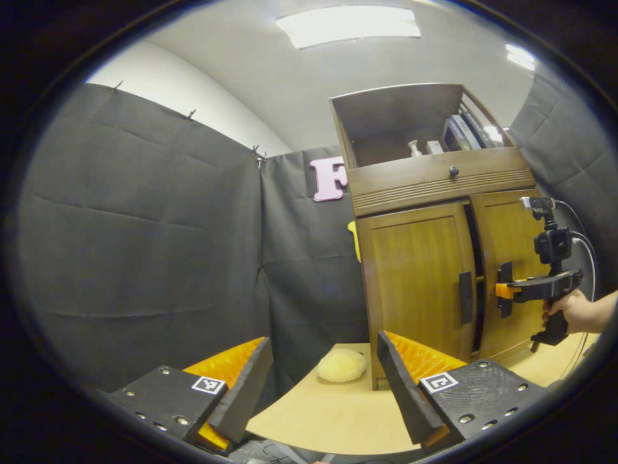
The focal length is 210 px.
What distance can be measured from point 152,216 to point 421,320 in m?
1.133

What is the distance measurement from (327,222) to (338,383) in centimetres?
101.7

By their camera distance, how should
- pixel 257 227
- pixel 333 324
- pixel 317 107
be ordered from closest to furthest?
pixel 333 324, pixel 257 227, pixel 317 107

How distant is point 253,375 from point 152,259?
0.915 metres

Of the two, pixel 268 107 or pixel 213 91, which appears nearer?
pixel 213 91

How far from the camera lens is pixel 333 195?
1.374 meters

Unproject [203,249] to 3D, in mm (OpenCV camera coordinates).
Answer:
(-552, 99, 979)

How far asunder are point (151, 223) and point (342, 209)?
1.104m

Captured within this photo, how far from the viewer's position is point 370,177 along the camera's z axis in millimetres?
537

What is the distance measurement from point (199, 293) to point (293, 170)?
118.2cm

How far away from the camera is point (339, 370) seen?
1.992ft

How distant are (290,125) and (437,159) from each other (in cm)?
240.8

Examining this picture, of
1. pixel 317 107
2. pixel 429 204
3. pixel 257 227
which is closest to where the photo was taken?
pixel 429 204

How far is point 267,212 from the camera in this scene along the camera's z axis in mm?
1396

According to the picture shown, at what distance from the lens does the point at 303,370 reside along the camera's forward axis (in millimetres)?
1004

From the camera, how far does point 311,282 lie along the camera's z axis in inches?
46.19

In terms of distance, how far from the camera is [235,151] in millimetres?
1464

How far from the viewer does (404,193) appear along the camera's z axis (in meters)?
0.481

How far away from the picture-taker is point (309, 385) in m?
0.594

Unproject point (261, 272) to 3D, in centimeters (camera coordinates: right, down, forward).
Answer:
(-30.3, 28.9, 124.6)

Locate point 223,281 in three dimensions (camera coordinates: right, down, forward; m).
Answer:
(-0.458, 0.292, 0.998)

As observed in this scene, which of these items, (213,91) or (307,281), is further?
(213,91)

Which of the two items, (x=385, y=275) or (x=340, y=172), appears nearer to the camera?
(x=385, y=275)
